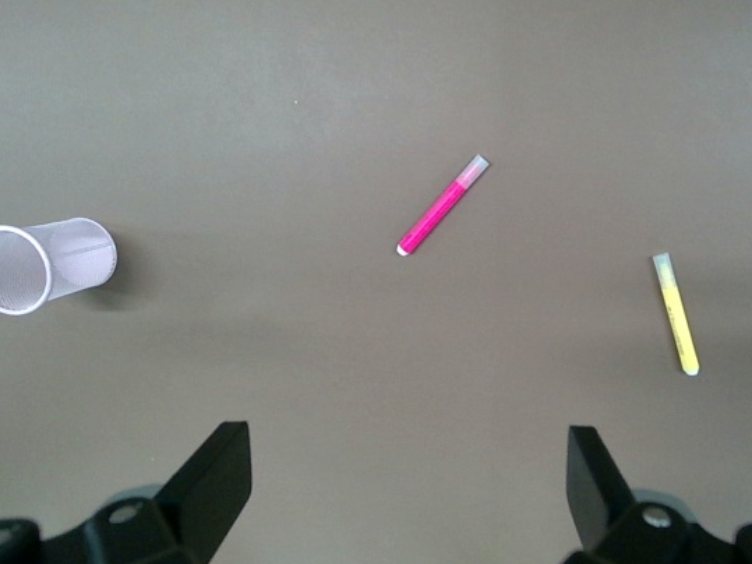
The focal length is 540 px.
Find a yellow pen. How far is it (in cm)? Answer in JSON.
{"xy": [662, 260], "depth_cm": 55.4}
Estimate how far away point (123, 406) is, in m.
0.648
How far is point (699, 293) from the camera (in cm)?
55.8
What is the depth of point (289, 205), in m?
0.591
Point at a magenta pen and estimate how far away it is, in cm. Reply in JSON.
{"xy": [416, 235], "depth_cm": 57.2}
